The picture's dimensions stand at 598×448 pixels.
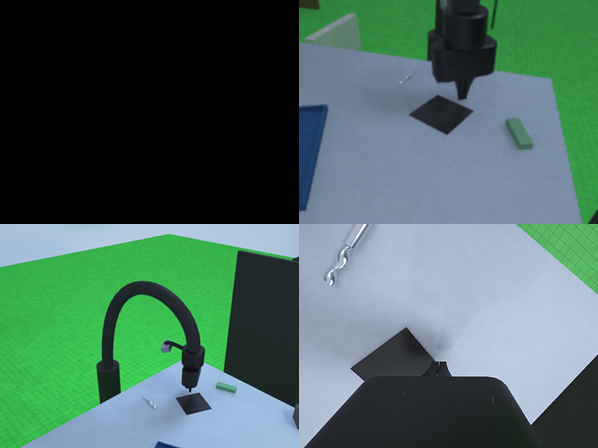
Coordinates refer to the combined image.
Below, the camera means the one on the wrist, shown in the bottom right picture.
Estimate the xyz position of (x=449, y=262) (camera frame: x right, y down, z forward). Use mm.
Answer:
(1, -79, 147)

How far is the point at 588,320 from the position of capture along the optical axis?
179 millimetres

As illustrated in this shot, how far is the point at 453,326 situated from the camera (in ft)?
0.556

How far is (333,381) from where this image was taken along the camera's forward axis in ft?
0.590

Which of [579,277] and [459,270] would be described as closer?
[459,270]

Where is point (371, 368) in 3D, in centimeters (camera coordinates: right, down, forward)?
(-9.9, 4.1, 17.6)

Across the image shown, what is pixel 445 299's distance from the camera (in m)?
0.159

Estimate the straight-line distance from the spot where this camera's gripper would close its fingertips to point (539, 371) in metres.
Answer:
0.147

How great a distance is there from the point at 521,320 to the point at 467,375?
10.1 cm

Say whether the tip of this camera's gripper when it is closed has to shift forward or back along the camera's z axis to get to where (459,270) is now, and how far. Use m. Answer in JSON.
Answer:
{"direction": "back", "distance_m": 0.018}

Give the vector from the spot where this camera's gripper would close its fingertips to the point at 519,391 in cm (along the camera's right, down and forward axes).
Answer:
(11.7, 4.9, 3.8)

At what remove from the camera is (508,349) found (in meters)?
0.184

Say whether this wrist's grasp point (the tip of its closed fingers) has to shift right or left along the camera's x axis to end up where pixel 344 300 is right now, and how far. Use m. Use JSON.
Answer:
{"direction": "left", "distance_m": 0.103}

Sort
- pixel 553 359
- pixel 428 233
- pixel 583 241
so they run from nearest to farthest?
pixel 428 233
pixel 553 359
pixel 583 241

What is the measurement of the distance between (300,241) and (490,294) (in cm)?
19.8

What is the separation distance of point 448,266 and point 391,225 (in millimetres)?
66

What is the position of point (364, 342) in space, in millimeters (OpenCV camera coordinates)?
(-102, 8, 167)

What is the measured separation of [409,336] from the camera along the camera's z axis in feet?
0.547

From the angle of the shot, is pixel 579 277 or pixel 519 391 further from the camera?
pixel 579 277

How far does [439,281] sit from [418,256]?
0.106 ft

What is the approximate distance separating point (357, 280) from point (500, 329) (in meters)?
0.173

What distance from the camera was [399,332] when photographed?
164mm

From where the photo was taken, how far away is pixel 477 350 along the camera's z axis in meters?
0.181

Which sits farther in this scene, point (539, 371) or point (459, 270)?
point (539, 371)

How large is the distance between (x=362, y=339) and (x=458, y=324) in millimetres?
117

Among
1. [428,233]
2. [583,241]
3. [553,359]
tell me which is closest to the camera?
[428,233]

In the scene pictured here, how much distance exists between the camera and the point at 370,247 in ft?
0.453
